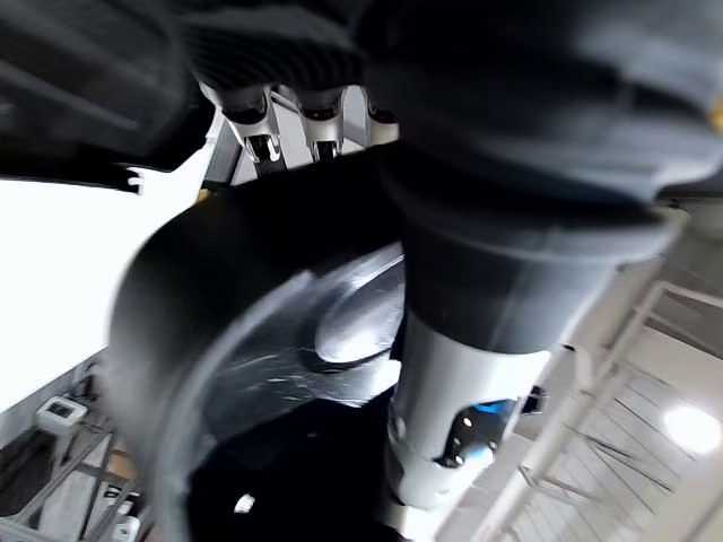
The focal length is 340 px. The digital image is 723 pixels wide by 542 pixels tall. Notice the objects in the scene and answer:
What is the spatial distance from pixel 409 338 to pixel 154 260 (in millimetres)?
60

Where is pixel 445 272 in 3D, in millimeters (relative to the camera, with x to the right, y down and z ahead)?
(13, -1, 61)

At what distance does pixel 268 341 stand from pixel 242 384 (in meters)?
0.017

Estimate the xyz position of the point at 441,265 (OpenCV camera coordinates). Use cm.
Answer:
(1.3, -0.3, 6.1)

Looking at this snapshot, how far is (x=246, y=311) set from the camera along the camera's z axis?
0.068 m

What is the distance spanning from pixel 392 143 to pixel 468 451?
0.230 feet

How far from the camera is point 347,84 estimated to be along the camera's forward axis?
0.288ft

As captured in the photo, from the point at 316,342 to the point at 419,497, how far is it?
6.2 centimetres

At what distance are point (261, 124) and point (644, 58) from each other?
11.5 cm

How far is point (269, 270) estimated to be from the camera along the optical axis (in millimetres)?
71

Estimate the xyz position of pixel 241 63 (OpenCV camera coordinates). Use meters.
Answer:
(-0.033, -0.054, 0.085)

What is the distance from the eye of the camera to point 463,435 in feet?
0.250

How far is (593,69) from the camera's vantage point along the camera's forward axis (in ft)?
0.150

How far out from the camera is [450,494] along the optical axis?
91 mm

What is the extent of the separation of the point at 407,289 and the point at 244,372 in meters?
0.069

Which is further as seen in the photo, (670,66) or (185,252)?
(185,252)

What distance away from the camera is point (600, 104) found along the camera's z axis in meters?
0.047

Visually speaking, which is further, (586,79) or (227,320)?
(227,320)

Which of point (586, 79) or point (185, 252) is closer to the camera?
point (586, 79)

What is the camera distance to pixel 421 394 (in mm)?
74

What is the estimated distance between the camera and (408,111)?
56 mm
